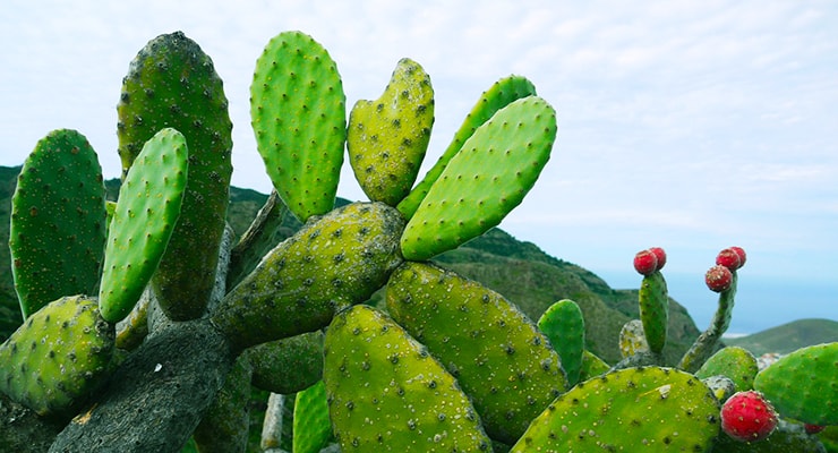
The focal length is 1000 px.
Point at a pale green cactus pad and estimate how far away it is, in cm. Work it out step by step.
Position in the image: (144, 221)
Endpoints: (110, 321), (173, 130)
Size in the image = sqrt((173 - 110)^2 + (321 - 130)^2) = 201 px
Physical size: about 21.2 cm
Depth = focal length * physical size / size in the image = 1000 * 21.2 / 201 = 105.5 cm
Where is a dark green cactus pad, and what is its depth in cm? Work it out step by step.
Position in the image: (207, 136)
Endpoints: (169, 34), (198, 315)
Size in the image = sqrt((198 - 169)^2 + (315 - 34)^2) = 282 px
Physical size: about 32.8 cm
Depth = focal length * physical size / size in the image = 1000 * 32.8 / 282 = 116.3 cm
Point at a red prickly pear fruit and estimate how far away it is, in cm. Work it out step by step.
Position in the image: (747, 417)
Endpoints: (721, 412), (776, 421)
Size in the image = sqrt((776 - 721)^2 + (421 - 412)^2) = 56 px
Physical size: about 5.5 cm
Depth = focal length * physical size / size in the image = 1000 * 5.5 / 56 = 98.2 cm
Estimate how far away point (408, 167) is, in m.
1.226
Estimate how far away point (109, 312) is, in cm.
108.1
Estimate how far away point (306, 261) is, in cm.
116.2
